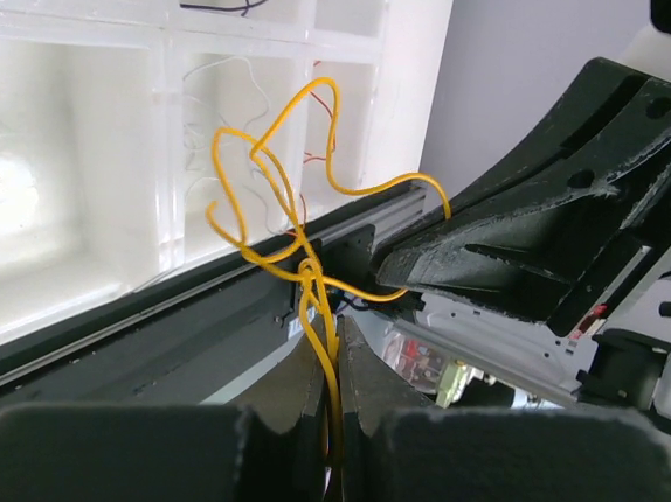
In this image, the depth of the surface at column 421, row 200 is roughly 888 mm.
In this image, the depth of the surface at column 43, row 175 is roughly 286 mm.
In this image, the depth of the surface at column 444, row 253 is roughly 177 mm.
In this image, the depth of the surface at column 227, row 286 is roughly 475 mm.
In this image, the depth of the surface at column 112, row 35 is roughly 218 mm.
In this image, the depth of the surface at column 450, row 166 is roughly 840 mm.
